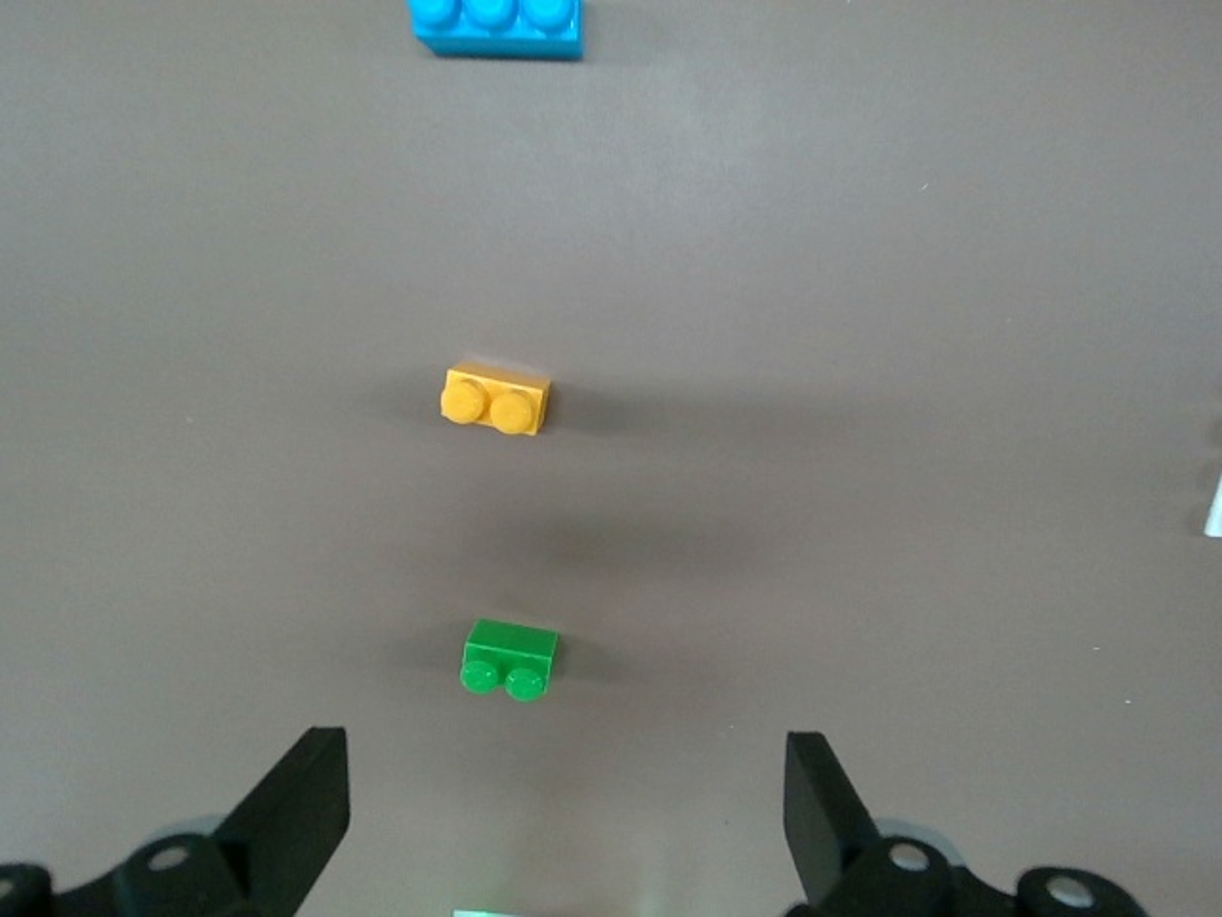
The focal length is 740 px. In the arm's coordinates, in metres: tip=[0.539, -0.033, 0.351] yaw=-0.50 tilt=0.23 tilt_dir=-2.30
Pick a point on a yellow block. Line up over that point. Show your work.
Yellow block: pixel (503, 400)
Where the gripper would land: (629, 393)
Gap right in the picture ≈ -0.078 m
Gap up in the picture ≈ 0.007 m
Picture right, in the arm's axes = (cos(yaw), sin(yaw)) = (cos(-0.50), sin(-0.50)) = (0.878, -0.479)
Picture up, in the arm's axes = (-sin(yaw), cos(yaw)) = (0.479, 0.878)
Move = gap right × picture right + gap up × picture up = -0.078 × (0.878, -0.479) + 0.007 × (0.479, 0.878) = (-0.065, 0.044) m
Target = tip + move = (0.539, -0.033) + (-0.065, 0.044) = (0.474, 0.011) m
Length of the move = √((-0.065)² + 0.044²) = 0.078 m
Already lined up (within 0.02 m)? 0.078 ≥ 0.02, so no
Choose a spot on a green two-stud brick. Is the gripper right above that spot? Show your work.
Green two-stud brick: pixel (506, 654)
Where the gripper would land: (629, 393)
Gap right in the picture ≈ -0.088 m
Gap up in the picture ≈ -0.178 m
Picture right, in the arm's axes = (cos(yaw), sin(yaw)) = (cos(-0.50), sin(-0.50)) = (0.878, -0.479)
Picture up, in the arm's axes = (-sin(yaw), cos(yaw)) = (0.479, 0.878)
Move = gap right × picture right + gap up × picture up = -0.088 × (0.878, -0.479) + (-0.178) × (0.479, 0.878) = (-0.163, -0.114) m
Target = tip + move = (0.539, -0.033) + (-0.163, -0.114) = (0.376, -0.147) m
Length of the move = √((-0.163)² + (-0.114)²) = 0.199 m
Lined up (within 0.02 m)? 0.199 ≥ 0.02, so no
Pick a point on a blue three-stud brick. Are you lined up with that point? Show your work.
Blue three-stud brick: pixel (447, 33)
Where the gripper would land: (629, 393)
Gap right in the picture ≈ -0.098 m
Gap up in the picture ≈ 0.217 m
Picture right, in the arm's axes = (cos(yaw), sin(yaw)) = (cos(-0.50), sin(-0.50)) = (0.878, -0.479)
Picture up, in the arm's axes = (-sin(yaw), cos(yaw)) = (0.479, 0.878)
Move = gap right × picture right + gap up × picture up = -0.098 × (0.878, -0.479) + 0.217 × (0.479, 0.878) = (0.018, 0.237) m
Target = tip + move = (0.539, -0.033) + (0.018, 0.237) = (0.557, 0.204) m
Length of the move = √(0.018² + 0.237²) = 0.238 m
Lined up (within 0.02 m)? 0.238 ≥ 0.02, so no
